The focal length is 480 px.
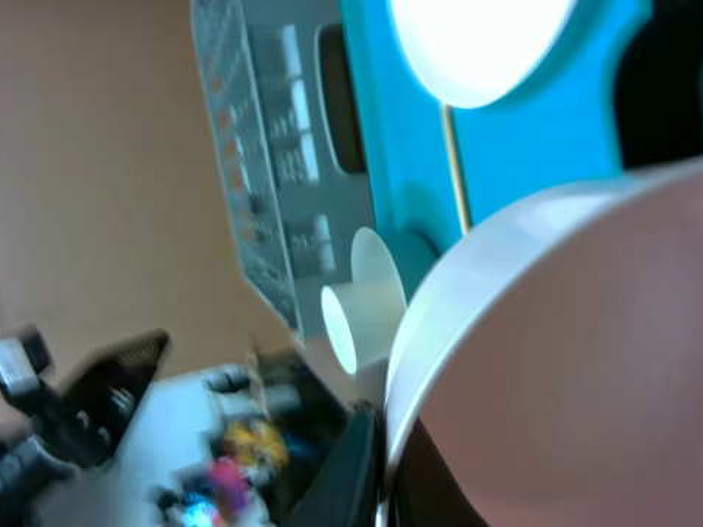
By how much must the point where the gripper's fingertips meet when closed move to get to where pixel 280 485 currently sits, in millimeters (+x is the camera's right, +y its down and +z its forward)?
(-85, 215, 444)

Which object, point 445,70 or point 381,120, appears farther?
point 381,120

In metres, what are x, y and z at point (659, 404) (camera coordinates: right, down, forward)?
(0.091, 0.042, 0.134)

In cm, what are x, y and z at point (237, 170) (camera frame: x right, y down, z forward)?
(-19.9, -16.5, 85.7)

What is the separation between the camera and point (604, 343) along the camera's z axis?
13.1 centimetres

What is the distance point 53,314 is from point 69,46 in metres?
0.501

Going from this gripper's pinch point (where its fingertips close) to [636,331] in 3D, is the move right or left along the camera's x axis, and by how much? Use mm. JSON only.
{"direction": "right", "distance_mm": 74}

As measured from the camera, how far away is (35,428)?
0.407 m

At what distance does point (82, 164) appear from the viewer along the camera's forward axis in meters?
0.929

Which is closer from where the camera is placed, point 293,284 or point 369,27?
point 369,27

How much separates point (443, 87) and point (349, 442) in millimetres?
281

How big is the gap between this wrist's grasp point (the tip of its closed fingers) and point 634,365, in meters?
0.085

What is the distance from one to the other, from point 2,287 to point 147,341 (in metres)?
0.584

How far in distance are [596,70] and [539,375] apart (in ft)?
0.526

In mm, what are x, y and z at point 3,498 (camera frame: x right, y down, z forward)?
(-295, 200, 423)

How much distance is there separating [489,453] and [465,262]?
6.3 centimetres

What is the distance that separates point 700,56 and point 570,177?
8.5 centimetres

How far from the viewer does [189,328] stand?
1019 millimetres

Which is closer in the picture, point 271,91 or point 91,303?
point 271,91

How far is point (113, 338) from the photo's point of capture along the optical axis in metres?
0.976

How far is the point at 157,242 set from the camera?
3.226 ft

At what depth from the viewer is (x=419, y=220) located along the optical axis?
0.420 meters

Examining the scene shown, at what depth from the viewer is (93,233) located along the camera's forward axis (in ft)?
3.104

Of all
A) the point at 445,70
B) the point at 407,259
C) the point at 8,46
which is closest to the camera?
the point at 445,70

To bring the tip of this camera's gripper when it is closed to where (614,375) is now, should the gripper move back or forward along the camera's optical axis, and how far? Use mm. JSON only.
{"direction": "forward", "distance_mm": 40}

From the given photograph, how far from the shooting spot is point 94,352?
0.968 m

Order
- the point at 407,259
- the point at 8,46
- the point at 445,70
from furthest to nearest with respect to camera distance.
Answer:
the point at 8,46, the point at 407,259, the point at 445,70
